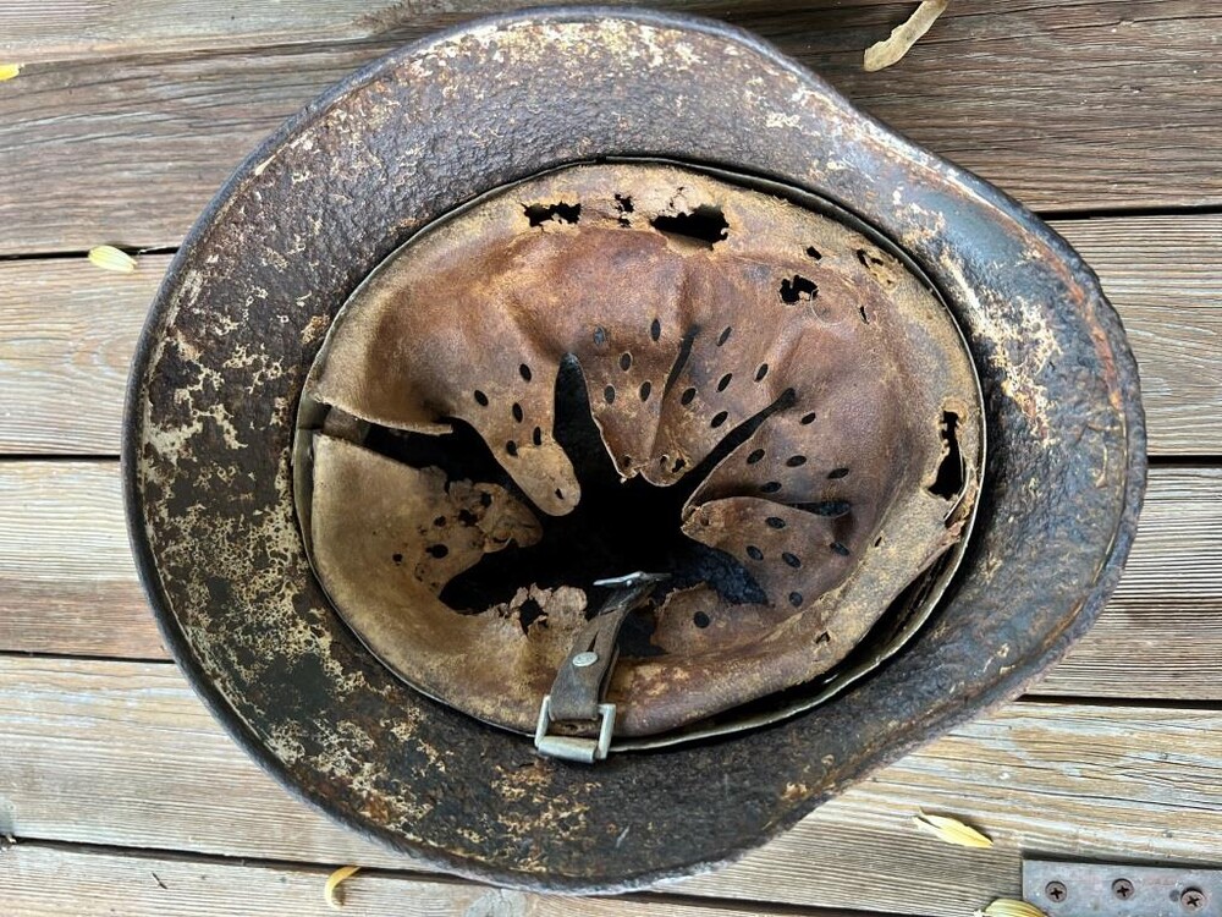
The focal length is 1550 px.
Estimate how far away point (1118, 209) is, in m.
0.52
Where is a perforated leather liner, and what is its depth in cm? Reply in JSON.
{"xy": [692, 437], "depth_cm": 48.4}
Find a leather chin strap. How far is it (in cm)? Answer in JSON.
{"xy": [592, 675], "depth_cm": 43.8}
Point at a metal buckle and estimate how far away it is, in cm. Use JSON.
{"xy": [574, 742], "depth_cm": 43.8}
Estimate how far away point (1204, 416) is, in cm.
52.0
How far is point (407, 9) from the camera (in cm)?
53.5
